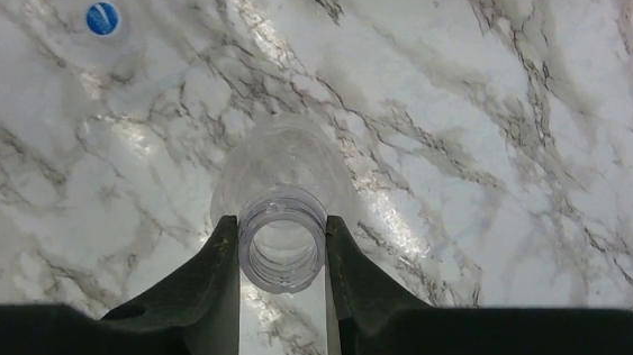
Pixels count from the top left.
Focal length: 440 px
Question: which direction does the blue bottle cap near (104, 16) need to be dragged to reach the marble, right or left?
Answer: right

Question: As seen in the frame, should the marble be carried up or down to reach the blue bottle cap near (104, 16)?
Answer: up

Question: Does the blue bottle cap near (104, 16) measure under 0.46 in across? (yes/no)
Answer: no

